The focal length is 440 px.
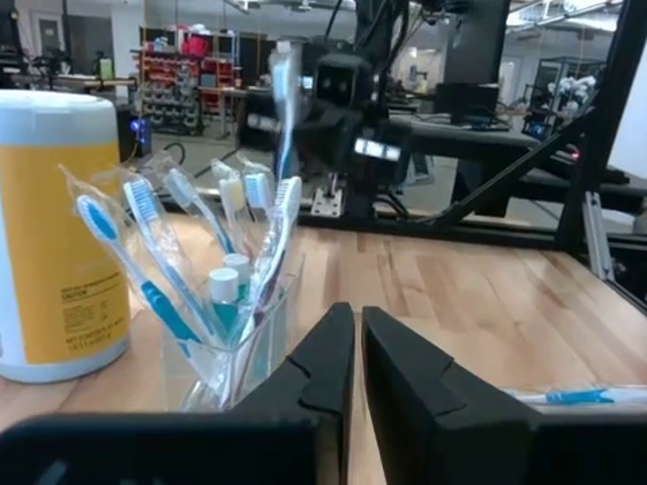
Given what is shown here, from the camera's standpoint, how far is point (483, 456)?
4.5cm

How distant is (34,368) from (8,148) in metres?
0.18

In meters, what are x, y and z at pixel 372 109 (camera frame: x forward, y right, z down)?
(0.462, 0.052, -0.140)

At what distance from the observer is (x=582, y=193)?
2.416 ft

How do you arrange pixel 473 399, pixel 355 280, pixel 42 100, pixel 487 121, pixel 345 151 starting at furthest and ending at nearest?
pixel 487 121
pixel 355 280
pixel 345 151
pixel 42 100
pixel 473 399

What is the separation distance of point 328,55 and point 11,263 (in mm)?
344

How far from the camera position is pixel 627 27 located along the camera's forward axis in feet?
2.01

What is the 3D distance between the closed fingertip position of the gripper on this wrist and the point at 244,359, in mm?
220

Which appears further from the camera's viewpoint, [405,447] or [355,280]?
[355,280]

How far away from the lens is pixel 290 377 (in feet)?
0.22

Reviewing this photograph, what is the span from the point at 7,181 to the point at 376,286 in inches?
16.94

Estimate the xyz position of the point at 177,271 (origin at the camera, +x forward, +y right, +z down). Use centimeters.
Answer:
(32.8, -11.1, 2.2)

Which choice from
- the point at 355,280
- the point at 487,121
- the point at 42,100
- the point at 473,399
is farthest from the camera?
the point at 487,121

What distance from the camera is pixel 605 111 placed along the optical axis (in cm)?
67.2

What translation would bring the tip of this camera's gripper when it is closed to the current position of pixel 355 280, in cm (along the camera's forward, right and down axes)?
(50.0, 3.5, 3.3)

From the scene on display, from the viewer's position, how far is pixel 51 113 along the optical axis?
29.6 centimetres

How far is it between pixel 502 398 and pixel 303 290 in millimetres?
511

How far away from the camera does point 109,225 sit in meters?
0.27

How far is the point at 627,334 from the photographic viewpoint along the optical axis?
529mm

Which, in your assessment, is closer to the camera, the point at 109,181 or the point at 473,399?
the point at 473,399

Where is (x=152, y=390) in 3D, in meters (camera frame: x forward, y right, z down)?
(0.368, -0.146, 0.126)

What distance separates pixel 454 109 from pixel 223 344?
121.8cm

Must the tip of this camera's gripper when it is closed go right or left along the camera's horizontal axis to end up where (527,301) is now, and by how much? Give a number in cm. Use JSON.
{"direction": "right", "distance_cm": 26.9}

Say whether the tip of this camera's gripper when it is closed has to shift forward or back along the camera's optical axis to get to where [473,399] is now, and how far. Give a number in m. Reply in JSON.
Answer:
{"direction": "back", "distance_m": 0.048}

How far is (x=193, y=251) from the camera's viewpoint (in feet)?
2.14

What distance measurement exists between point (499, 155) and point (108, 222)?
1.02 m
